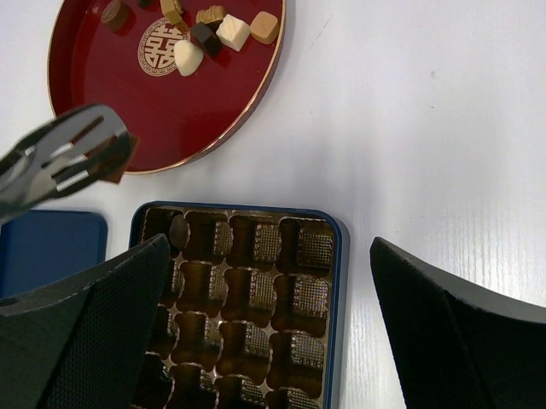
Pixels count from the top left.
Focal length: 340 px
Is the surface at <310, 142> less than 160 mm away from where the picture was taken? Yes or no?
no

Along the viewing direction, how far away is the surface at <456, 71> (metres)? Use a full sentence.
Relative to the camera, the surface at <456, 71> sits at a depth of 0.272 m.

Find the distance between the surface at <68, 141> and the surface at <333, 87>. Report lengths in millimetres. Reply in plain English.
Straight-line distance, the surface at <68, 141> to the surface at <333, 87>: 219 mm.

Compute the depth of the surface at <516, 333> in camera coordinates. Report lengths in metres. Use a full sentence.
Relative to the camera, the surface at <516, 333> sits at a depth of 0.061 m.

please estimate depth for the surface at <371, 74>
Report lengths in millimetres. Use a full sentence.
Seen from the camera, the surface at <371, 74> lies at a depth of 295 mm.

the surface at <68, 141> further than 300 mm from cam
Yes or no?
no

